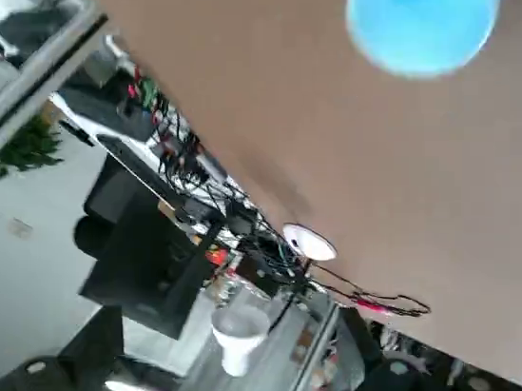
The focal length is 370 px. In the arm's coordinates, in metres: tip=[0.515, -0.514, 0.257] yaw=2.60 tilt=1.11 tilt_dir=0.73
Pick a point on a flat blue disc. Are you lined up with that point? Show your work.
Flat blue disc: pixel (422, 11)
Spot straight below the gripper: (413, 11)
Offset right in the image ≈ 0.004 m
Offset up in the image ≈ 0.000 m
Image right, in the arm's axes = (cos(yaw), sin(yaw)) = (cos(2.60), sin(2.60)) = (-0.857, 0.516)
Image up, in the arm's axes = (-sin(yaw), cos(yaw)) = (-0.516, -0.857)
Move = offset right · image right + offset up · image up = 0.004 · (-0.857, 0.516) + 0.000 · (-0.516, -0.857) = (-0.003, 0.002) m
Goal = tip + move = (0.515, -0.514) + (-0.003, 0.002) = (0.512, -0.512) m
Distance to move = √((-0.003)² + 0.002²) = 0.004 m
Lined up (within 0.02 m)? 0.004 < 0.02, so yes
